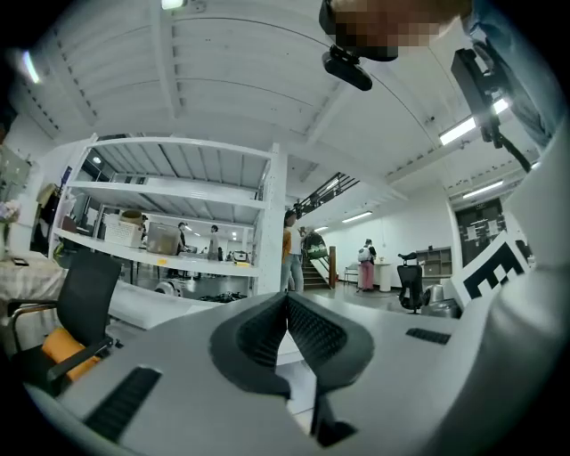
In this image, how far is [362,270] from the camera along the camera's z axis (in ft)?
11.227

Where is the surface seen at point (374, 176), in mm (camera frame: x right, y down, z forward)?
(1754, -1031, 2287)

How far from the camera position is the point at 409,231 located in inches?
110.02

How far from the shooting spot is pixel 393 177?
2283 mm

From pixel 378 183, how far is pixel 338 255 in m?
3.158

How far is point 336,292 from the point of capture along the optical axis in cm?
315.5

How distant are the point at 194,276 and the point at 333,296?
12.586 ft

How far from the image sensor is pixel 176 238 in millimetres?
951

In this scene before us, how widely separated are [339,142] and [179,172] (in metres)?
2.216

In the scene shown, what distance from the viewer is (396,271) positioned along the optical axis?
114.98 inches

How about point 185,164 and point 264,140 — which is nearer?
point 185,164

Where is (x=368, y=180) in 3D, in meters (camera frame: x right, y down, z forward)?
(1.590, -0.936, 2.279)

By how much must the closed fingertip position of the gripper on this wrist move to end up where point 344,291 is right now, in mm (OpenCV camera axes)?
(1531, 1600, 3086)

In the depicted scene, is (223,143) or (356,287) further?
(356,287)

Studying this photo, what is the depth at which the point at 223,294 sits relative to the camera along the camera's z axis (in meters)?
1.844

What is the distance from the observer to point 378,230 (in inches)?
143.37

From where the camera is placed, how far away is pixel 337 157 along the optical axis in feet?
6.474

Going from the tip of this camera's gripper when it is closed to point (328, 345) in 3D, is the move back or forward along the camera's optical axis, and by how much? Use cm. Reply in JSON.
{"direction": "back", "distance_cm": 5.4}

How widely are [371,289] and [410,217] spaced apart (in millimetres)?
2179

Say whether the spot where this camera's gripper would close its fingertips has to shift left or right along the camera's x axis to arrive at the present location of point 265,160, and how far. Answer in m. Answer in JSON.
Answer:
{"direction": "left", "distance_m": 0.168}

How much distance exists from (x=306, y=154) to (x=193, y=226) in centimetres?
424.0

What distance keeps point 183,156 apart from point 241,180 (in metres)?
0.601

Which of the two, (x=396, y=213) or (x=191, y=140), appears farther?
(x=396, y=213)

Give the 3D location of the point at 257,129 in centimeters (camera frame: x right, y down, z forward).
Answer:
(-37.2, -133.6, 155.3)

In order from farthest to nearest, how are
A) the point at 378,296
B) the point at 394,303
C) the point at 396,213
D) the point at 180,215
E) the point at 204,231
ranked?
the point at 204,231 → the point at 396,213 → the point at 378,296 → the point at 394,303 → the point at 180,215

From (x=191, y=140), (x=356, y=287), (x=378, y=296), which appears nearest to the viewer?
(x=191, y=140)

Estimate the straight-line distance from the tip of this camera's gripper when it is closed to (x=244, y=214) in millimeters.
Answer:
1048
